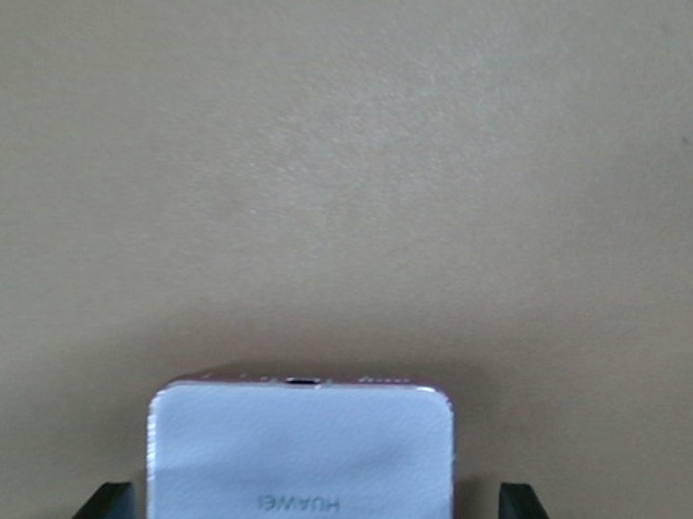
1. I'd like the distance from the camera to the pale lilac-white phone @ 302,515. Answer in a sentence.
The camera depth at the pale lilac-white phone @ 302,515 is 5.6 inches.
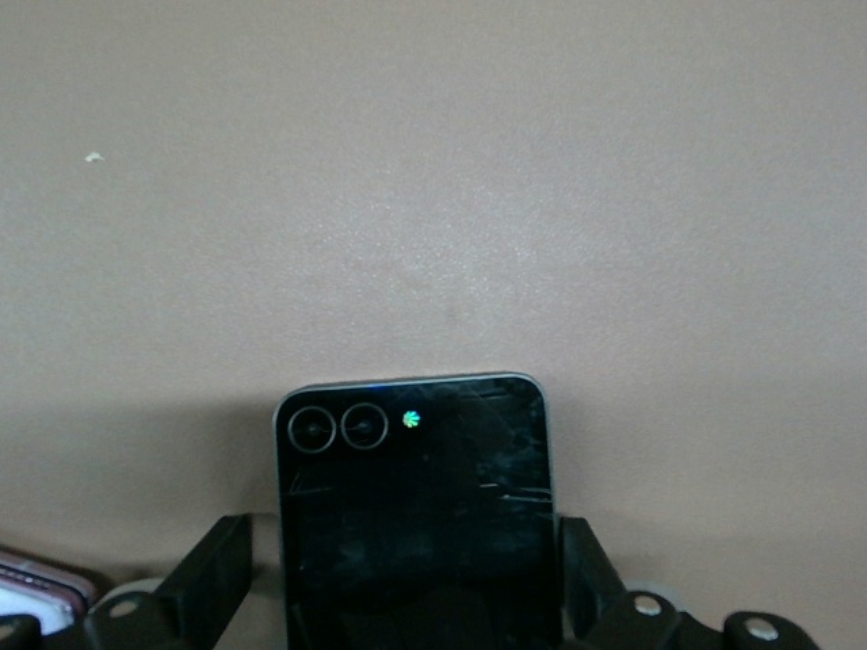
2. I'd like the distance from the camera to the pale lilac-white phone @ 35,580. Answer in a sentence.
The camera depth at the pale lilac-white phone @ 35,580 is 5.3 inches.
